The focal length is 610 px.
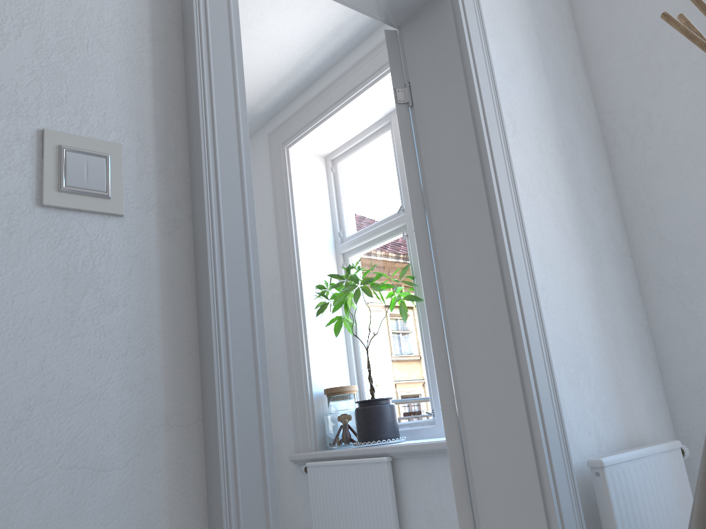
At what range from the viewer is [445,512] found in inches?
107

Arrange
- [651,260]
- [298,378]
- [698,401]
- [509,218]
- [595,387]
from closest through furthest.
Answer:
[509,218]
[595,387]
[698,401]
[651,260]
[298,378]

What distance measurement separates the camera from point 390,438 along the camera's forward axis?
315 cm

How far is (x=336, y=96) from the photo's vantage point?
3.57 metres

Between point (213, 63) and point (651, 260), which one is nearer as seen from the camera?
point (213, 63)

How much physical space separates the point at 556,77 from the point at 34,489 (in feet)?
6.62

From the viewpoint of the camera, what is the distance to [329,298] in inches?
151

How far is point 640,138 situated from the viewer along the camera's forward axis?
217 centimetres

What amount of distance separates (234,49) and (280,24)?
86.7 inches

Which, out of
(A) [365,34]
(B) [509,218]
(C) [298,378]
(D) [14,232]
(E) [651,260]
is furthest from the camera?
(C) [298,378]

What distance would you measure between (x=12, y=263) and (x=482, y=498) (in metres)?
1.24

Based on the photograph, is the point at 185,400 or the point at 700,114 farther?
the point at 700,114

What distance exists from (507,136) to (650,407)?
38.4 inches

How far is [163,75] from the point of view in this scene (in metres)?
1.12

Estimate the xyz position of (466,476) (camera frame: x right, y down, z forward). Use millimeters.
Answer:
(303, 554, 1632)

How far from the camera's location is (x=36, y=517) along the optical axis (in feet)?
2.66

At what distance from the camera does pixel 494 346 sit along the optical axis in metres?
1.59

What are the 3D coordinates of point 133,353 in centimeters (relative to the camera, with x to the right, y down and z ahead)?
(-34, 13, 95)

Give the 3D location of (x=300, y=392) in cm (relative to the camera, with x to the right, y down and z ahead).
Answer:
(-31, 73, 362)

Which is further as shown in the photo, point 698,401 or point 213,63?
point 698,401

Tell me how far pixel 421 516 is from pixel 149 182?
7.53 feet

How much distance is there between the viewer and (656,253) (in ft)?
6.87

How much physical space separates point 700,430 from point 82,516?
185 cm
